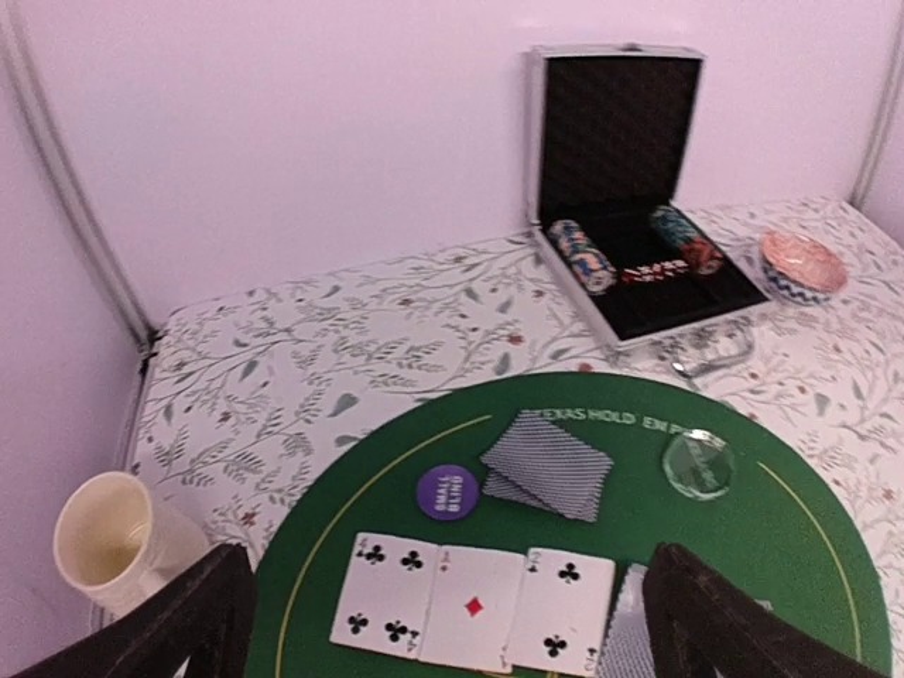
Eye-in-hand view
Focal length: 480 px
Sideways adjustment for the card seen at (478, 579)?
right by 1.9 centimetres
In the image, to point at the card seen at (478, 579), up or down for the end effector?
down
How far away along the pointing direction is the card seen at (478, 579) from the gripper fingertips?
13.2 centimetres
